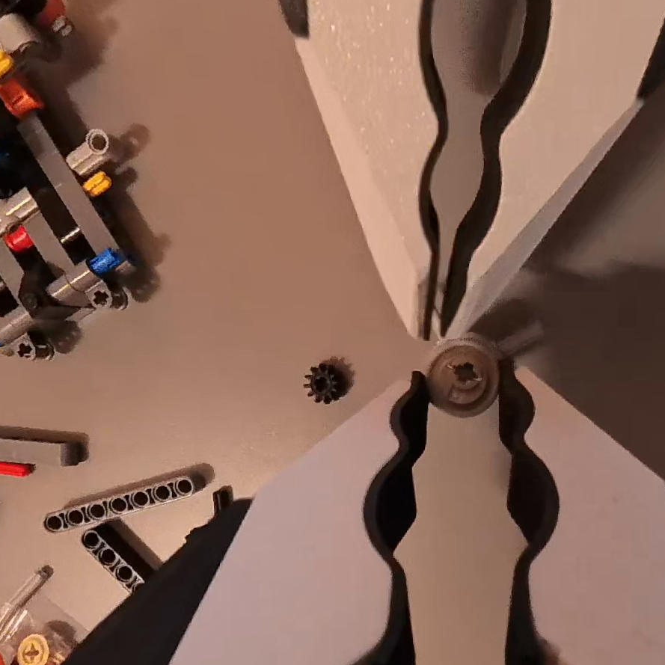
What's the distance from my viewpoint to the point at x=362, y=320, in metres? 0.21 metres.
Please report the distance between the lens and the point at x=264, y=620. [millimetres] 72 millimetres.
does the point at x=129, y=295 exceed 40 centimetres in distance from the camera Nope.
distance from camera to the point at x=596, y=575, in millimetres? 70 millimetres.
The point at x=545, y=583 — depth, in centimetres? 7 centimetres.
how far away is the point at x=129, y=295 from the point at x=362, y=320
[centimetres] 8 centimetres.
